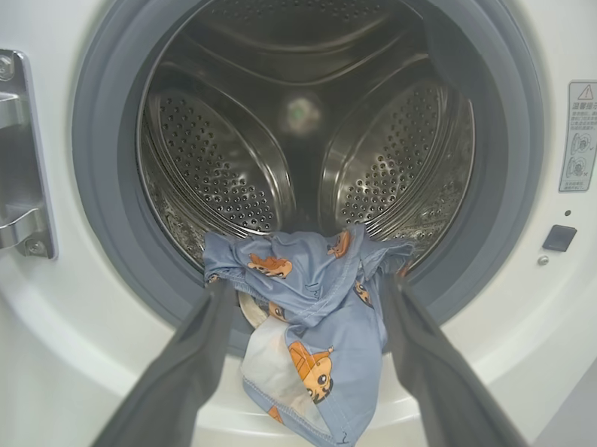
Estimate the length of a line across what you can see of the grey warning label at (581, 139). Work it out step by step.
Real span ≈ 8.1 cm
Opposite edges: (576, 192), (587, 80)
Span in the image = √((587 − 576)² + (192 − 80)²) = 113 px
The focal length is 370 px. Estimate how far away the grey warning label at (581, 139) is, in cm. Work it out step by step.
Distance = focal length × real span / span in the image = 370 × 8.1 / 113 = 26.5 cm
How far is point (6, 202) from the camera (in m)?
0.223
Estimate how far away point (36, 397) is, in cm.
30.9
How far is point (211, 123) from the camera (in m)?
0.509
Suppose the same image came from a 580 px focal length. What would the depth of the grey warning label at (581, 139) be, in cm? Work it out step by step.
Distance = focal length × real span / span in the image = 580 × 8.1 / 113 = 41.6 cm
